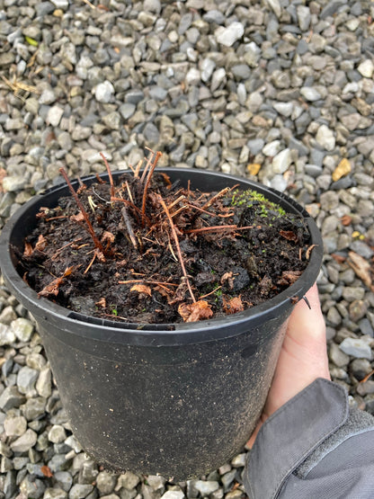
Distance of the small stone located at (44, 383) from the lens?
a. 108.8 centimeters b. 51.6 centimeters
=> b. 51.6 centimeters
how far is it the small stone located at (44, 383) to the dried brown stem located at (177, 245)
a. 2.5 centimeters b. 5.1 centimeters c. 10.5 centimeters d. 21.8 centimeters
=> d. 21.8 centimeters
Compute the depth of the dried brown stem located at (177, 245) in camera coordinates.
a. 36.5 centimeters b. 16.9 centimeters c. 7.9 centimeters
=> a. 36.5 centimeters
